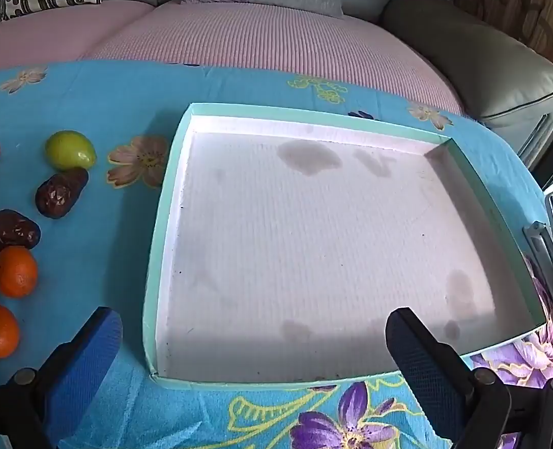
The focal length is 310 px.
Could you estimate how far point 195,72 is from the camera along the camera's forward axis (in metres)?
0.364

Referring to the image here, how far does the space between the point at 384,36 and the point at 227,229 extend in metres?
0.684

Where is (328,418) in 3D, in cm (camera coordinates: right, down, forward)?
(3.2, 11.1, 15.3)

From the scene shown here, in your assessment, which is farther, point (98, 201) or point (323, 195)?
point (323, 195)

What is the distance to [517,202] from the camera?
0.319 metres

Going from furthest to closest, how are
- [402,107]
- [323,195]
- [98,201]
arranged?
[402,107]
[323,195]
[98,201]

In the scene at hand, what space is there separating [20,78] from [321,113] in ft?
1.466

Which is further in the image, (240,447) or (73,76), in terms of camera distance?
(73,76)

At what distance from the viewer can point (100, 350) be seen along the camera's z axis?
0.083 m

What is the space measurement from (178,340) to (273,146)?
19.4cm

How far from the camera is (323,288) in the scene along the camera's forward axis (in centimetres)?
20.4

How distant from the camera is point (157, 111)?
0.988ft

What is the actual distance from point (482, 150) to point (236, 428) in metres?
0.460

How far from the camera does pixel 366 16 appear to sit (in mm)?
798

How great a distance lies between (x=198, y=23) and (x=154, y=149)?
15.04 inches

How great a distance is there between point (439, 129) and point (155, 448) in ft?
1.520

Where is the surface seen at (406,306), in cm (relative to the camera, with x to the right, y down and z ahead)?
(9.4, 5.8, 20.5)

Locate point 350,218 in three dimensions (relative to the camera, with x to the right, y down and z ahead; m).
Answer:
(0.060, -0.004, 0.247)

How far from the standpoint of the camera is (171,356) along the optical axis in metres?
0.159

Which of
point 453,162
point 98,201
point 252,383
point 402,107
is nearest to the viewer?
point 252,383

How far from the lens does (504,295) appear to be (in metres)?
0.223

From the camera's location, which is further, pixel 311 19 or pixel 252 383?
pixel 311 19

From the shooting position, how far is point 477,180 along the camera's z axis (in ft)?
0.911
